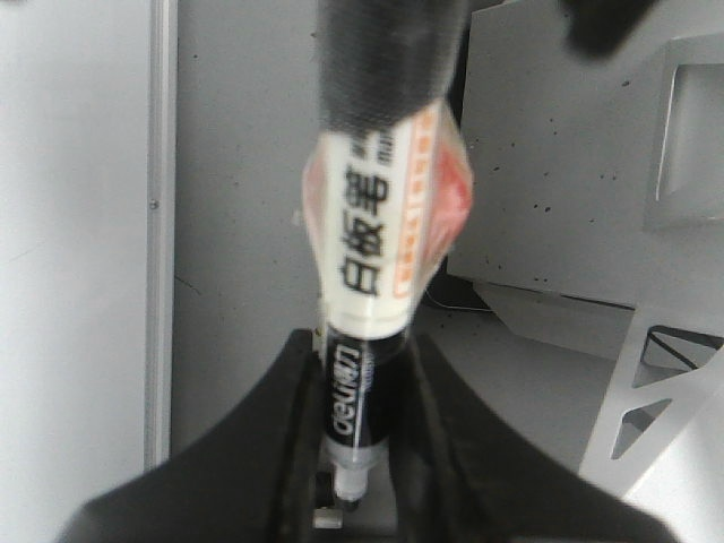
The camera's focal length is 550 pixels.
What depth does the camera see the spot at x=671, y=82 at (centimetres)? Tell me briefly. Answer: About 46.4 centimetres from the camera.
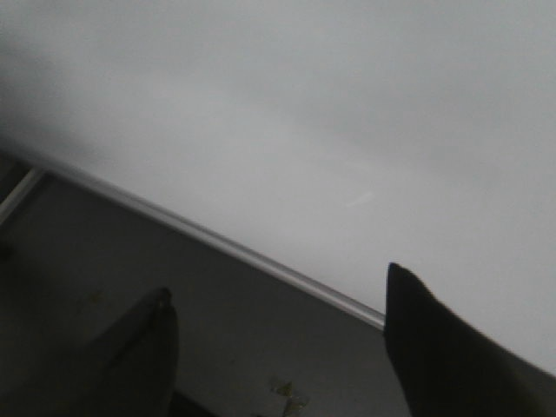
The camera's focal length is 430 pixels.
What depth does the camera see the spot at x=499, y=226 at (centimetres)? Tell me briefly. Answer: About 31.5 centimetres from the camera.
